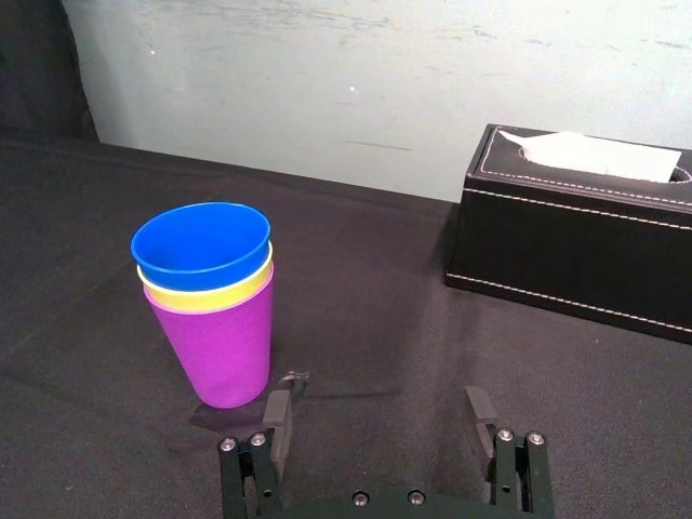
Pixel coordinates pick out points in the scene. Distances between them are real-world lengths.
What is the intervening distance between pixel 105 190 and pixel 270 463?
0.437 meters

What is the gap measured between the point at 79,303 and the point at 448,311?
27.7 centimetres

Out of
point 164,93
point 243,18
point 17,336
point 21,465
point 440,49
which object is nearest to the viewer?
point 21,465

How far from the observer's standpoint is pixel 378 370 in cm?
27.1

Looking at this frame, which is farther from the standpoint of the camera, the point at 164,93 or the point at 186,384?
the point at 164,93

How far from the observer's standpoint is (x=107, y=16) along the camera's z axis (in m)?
0.780

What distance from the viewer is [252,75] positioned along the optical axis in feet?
2.438

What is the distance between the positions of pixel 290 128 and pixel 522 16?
1.338ft

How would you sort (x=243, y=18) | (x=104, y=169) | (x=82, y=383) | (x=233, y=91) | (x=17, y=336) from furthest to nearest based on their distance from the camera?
(x=233, y=91) > (x=243, y=18) > (x=104, y=169) > (x=17, y=336) > (x=82, y=383)

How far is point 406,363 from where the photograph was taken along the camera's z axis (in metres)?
0.276

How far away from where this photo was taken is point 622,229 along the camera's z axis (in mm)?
268

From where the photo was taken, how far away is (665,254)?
266 millimetres

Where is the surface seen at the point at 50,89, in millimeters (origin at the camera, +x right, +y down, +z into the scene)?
(-499, -295, 702)

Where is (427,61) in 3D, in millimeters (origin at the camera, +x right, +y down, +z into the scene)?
(116, -306, 631)

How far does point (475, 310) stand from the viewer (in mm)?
319

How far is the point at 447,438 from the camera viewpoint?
0.762 feet

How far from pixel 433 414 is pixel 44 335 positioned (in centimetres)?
26.4

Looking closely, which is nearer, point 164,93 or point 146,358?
point 146,358

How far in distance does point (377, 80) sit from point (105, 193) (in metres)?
0.431

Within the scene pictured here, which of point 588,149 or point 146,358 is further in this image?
point 588,149

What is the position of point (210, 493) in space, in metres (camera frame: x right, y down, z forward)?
(-0.068, 0.111, 0.206)

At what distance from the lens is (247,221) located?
21.5 cm

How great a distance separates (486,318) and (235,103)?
0.661 metres
